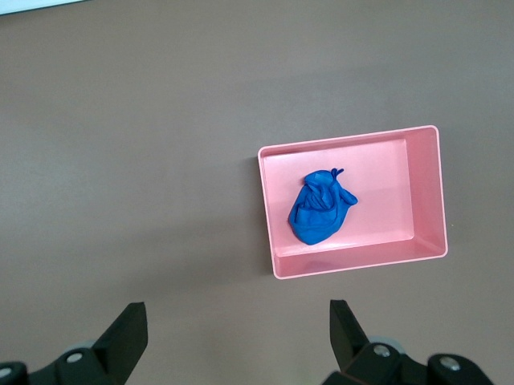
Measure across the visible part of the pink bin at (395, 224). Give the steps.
True size ≈ 33.2 cm
Opposite edges: (266, 213), (442, 191)
Size in the image = √((442 - 266)² + (213 - 191)²) = 177 px
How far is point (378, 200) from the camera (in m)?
0.647
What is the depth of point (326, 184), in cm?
61.2
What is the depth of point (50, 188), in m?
0.641
